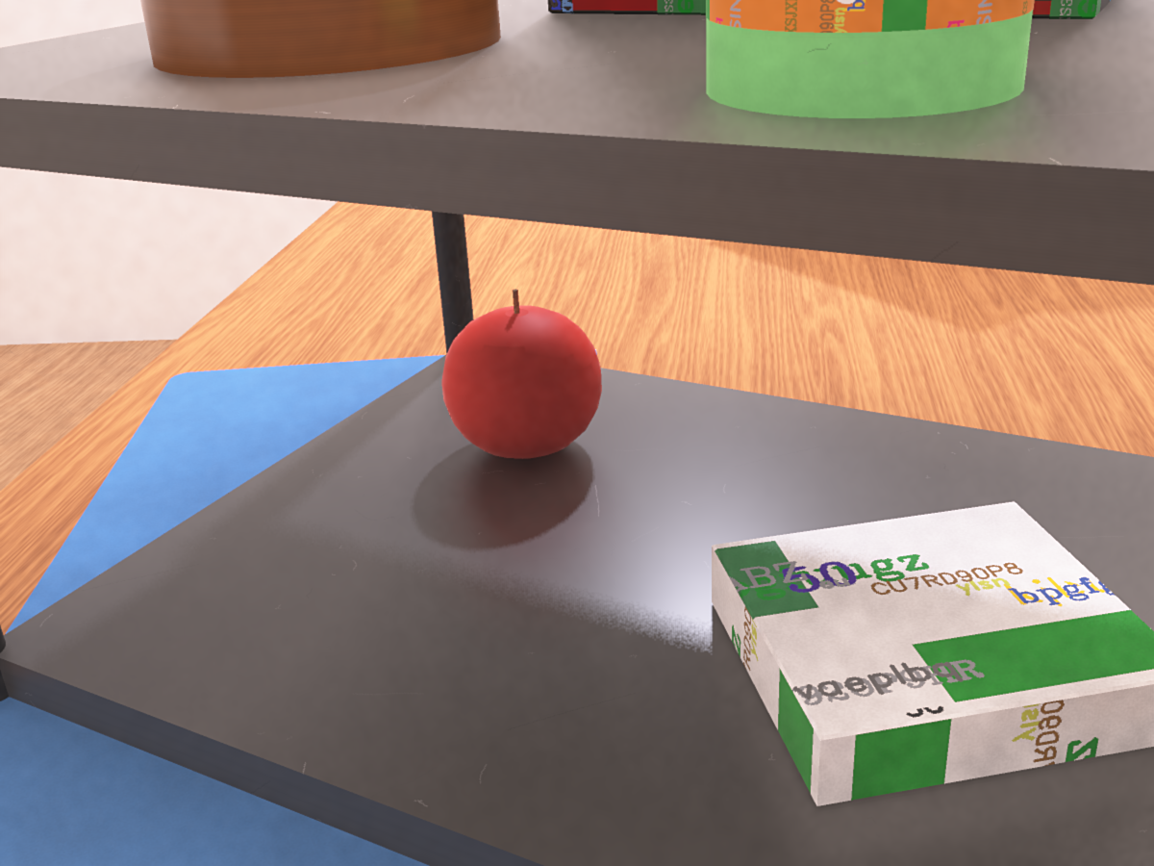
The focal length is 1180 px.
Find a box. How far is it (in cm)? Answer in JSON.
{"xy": [934, 649], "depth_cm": 34.2}
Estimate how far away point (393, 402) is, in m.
0.579
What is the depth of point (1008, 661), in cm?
33.6
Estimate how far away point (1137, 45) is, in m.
0.272
